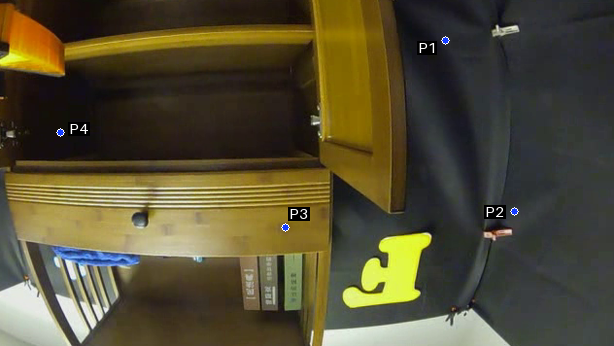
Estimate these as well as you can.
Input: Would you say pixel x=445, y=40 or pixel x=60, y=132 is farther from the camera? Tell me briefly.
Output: Pixel x=445, y=40 is deeper.
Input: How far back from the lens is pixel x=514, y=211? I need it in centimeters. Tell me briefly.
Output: Roughly 86.7 centimeters.
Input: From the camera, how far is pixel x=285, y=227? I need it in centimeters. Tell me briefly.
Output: It's 47.5 centimeters away.
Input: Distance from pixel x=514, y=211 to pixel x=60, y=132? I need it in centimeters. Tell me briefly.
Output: It's about 131.0 centimeters.
